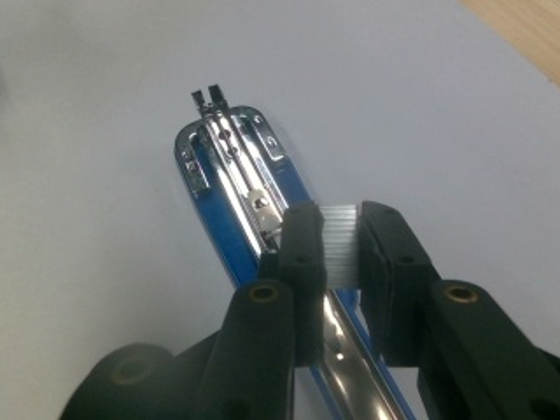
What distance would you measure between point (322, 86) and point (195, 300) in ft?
0.508

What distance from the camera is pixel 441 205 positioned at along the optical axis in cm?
20.0

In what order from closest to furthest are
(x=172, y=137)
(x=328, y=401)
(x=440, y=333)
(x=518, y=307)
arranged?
1. (x=440, y=333)
2. (x=328, y=401)
3. (x=518, y=307)
4. (x=172, y=137)

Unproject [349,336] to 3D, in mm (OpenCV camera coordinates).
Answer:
(26, 48, 141)

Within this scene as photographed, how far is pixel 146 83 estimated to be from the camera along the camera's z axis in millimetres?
262

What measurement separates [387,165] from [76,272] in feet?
0.578

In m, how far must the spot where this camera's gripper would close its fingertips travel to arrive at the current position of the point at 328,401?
0.067

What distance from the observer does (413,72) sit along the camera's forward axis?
0.248m

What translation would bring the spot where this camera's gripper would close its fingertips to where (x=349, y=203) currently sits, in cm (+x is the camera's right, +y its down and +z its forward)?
(2.2, -1.0, 9.4)

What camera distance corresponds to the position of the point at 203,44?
10.88 inches

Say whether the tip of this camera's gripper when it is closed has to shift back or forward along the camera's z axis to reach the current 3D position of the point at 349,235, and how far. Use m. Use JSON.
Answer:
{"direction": "back", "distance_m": 0.017}

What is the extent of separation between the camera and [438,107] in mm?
232

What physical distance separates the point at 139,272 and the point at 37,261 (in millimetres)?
56

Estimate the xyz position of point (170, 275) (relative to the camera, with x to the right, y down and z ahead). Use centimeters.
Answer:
(-5.5, 3.3, 19.5)

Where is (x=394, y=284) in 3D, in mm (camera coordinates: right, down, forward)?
(22, 14, 72)

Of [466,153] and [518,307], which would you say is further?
[466,153]

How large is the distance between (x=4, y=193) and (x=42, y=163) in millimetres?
26

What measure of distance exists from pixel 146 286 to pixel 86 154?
0.097 metres

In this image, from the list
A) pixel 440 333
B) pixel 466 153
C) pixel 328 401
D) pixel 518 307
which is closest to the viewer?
pixel 440 333

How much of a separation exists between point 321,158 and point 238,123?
2.00 inches

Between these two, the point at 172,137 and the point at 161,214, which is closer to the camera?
the point at 161,214

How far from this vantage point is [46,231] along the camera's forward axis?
0.701 ft

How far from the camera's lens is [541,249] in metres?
0.184

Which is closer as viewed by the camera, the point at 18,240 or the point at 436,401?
the point at 436,401

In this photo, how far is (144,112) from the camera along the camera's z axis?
24.9 centimetres

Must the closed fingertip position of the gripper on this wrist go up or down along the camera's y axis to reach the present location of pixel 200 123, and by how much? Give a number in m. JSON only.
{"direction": "up", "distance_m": 0.055}

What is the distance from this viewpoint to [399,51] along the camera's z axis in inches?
10.13
